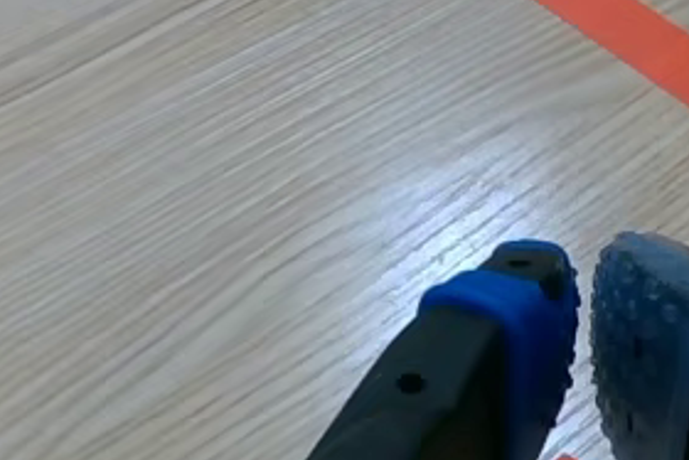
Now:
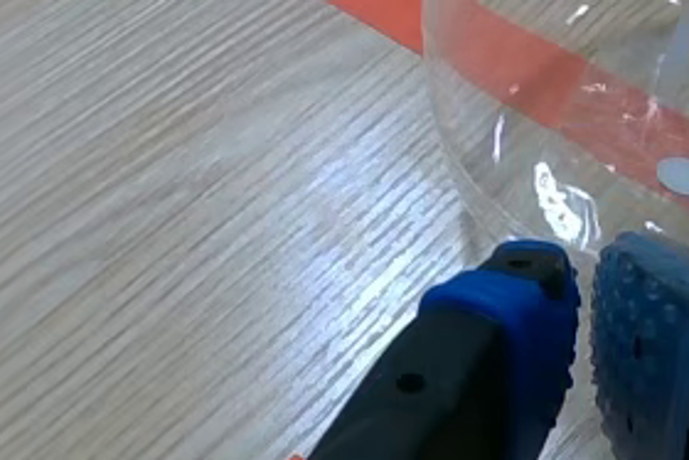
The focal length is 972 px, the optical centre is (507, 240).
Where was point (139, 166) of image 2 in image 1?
[412, 167]
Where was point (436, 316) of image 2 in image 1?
on the gripper
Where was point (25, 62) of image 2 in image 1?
[305, 58]
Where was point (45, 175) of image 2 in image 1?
[326, 165]
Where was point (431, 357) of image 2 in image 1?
on the gripper
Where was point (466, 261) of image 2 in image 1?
out of view
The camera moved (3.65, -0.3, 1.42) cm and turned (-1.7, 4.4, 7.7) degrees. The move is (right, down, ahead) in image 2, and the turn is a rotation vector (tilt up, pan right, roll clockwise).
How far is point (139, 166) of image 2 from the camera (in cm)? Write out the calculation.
In image 1: (412, 167)
Lens distortion: small
Without the rotation = (412, 167) rotated by (1.7, -4.4, -7.7) degrees = (325, 156)
Disparity in x = 325 - 139 = 186 px
Pixels from centre = 325 - 507 = -182 px
Depth = (focal length × move right - pixels from centre × move ahead) / disparity = (972 × 3.65 - (-182) × 1.42) / 186 = (3547.8 - (-258.44)) / 186 = 3806.24 / 186 = 20.5 cm
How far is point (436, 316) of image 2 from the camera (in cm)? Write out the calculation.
In image 1: it moves with the camera, so can't triangulate
Depth ≈ 10.4 cm
